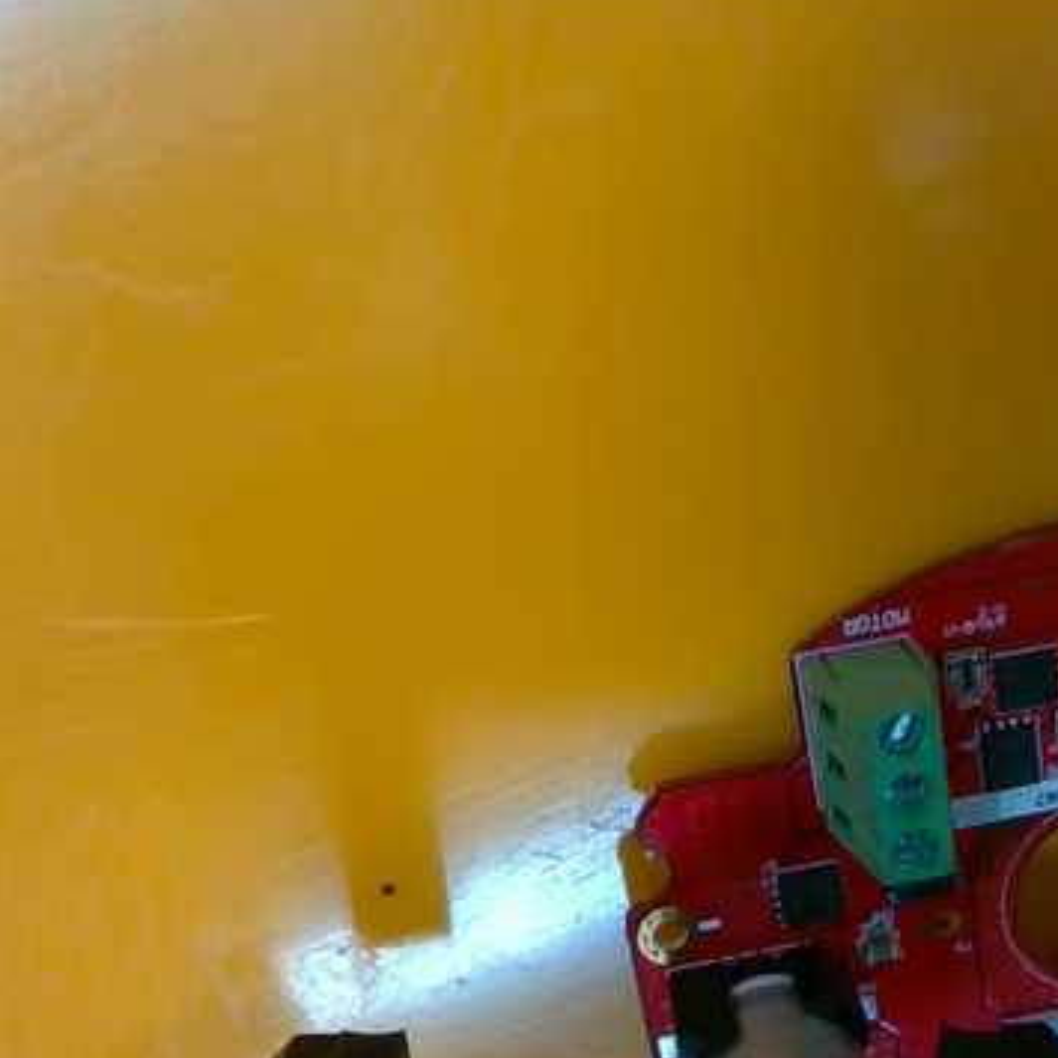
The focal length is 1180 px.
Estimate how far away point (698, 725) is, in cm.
10.9
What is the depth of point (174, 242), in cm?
8.9
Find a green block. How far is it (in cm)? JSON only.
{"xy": [874, 731], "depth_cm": 9.4}
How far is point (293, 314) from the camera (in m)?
0.092
